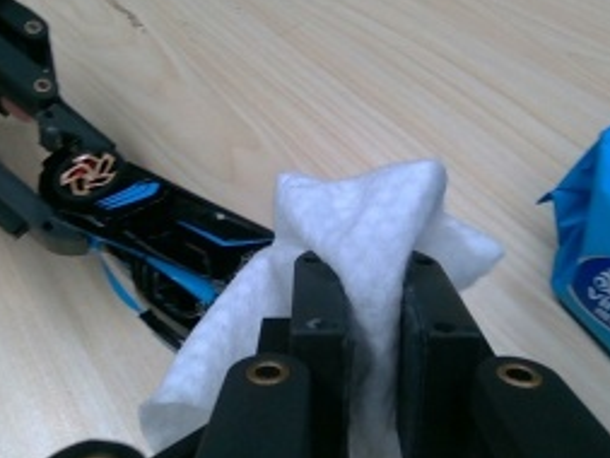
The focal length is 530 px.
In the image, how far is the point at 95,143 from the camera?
171 mm

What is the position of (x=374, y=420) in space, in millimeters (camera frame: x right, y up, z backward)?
(11, -31, -85)

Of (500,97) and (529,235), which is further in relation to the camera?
(500,97)

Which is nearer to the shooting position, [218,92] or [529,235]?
[529,235]

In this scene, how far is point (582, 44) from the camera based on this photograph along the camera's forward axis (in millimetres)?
282

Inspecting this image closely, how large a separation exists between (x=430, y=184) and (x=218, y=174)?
16.7cm

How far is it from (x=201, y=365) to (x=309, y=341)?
3.1 centimetres

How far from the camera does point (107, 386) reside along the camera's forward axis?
185 mm

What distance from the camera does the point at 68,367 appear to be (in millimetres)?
191

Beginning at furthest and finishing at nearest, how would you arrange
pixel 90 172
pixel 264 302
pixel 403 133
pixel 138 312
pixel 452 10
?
pixel 452 10
pixel 403 133
pixel 138 312
pixel 90 172
pixel 264 302

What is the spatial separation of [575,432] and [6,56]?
19.7 cm

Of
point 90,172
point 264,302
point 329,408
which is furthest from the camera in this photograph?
point 90,172

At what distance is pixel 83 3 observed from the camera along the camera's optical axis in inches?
13.76

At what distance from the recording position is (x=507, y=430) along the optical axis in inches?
2.22

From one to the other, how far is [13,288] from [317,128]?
0.498 ft

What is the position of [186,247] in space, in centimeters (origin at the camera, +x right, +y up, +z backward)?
(-3.4, -0.5, -15.0)

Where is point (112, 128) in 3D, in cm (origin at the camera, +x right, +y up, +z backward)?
(-9.8, 5.1, -27.0)

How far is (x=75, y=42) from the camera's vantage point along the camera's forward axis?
32.2 centimetres

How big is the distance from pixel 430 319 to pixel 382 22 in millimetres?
270

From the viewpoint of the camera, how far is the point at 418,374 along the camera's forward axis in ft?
0.236

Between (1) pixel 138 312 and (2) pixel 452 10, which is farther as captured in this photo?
(2) pixel 452 10

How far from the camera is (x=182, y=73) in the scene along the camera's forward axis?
294 mm

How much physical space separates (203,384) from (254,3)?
0.966 ft
